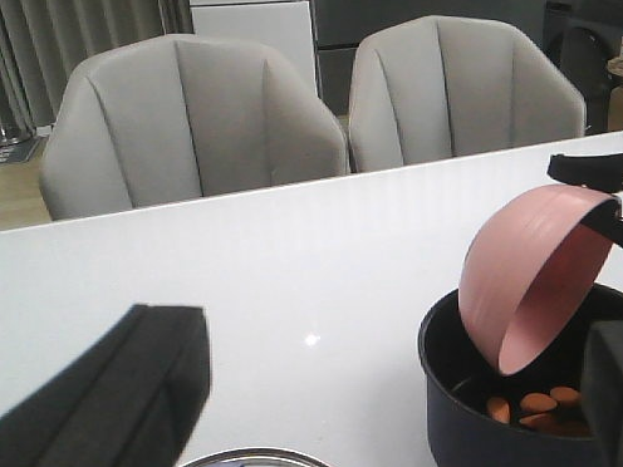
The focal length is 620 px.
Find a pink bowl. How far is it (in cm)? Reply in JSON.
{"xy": [533, 261], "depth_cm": 34.2}
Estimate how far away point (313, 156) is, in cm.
104.8
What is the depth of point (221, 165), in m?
1.070
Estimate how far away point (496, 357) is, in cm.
37.6
